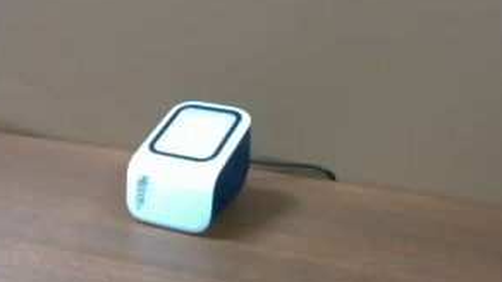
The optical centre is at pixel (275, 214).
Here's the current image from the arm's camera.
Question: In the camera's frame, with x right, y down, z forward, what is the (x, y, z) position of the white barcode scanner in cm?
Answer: [-7.7, -4.7, 50.3]

